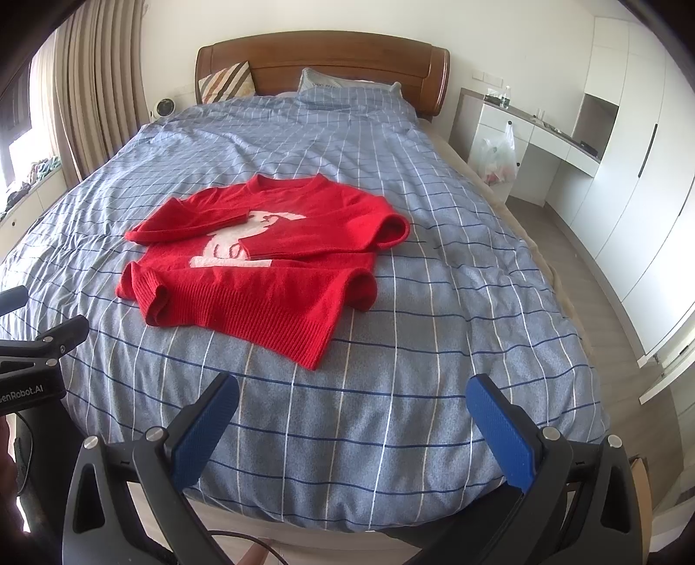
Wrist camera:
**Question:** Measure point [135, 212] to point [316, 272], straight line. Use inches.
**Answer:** 18.7 in

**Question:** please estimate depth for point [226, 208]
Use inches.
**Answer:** 16.3 in

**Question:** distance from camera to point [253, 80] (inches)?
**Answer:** 51.2 in

